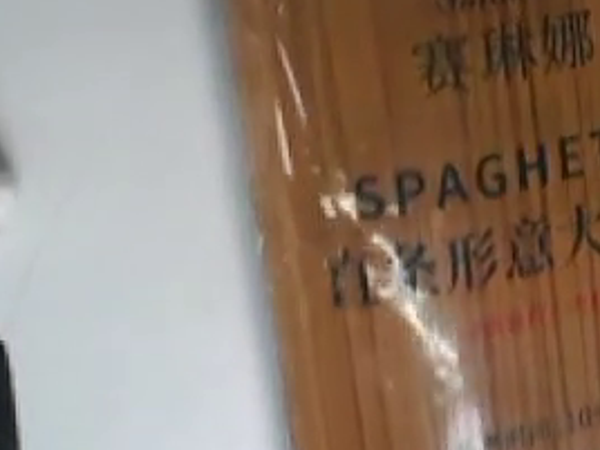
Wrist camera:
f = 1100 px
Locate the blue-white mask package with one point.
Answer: I can't tell, because I don't see any blue-white mask package.
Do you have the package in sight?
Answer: Yes.
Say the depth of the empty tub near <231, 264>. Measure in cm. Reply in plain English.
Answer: This photo doesn't show any empty tub.
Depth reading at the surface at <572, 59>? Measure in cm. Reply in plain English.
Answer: Close to 19.4 centimeters.
